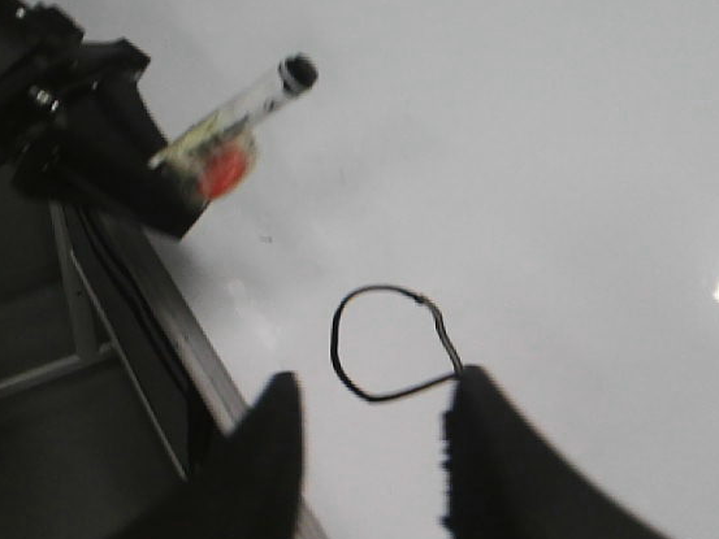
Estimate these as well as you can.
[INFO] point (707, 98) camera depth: 32.9 centimeters
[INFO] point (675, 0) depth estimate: 35.3 centimeters
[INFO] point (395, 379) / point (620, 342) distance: 11.6 centimeters
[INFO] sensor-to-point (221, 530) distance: 6.9 centimeters
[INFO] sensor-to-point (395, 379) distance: 34.6 centimeters
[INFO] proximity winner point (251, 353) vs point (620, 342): Point (620, 342)
